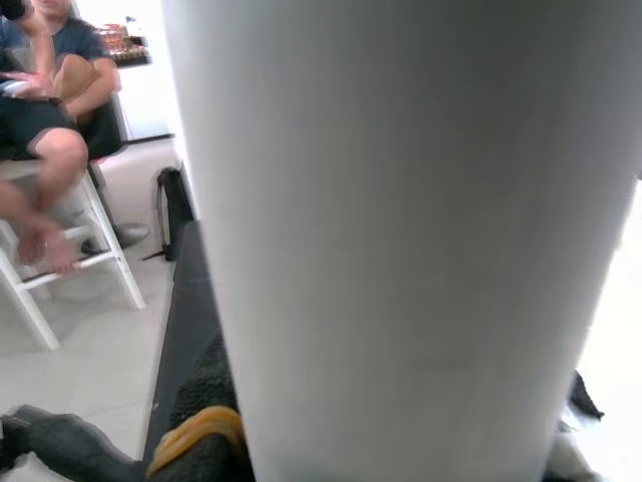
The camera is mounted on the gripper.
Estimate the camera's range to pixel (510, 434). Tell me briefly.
Its depth is about 6.1 centimeters.

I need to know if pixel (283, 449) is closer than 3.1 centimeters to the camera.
nope

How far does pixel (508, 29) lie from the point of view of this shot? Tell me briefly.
It's roughly 3.8 centimeters from the lens.

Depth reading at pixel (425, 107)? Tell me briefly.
Depth: 4.1 centimeters.

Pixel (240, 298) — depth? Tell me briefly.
It's roughly 6.0 centimeters from the lens.

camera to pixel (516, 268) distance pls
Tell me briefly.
About 4.8 centimeters.

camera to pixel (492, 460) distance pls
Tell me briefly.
I'd say 6.3 centimeters.

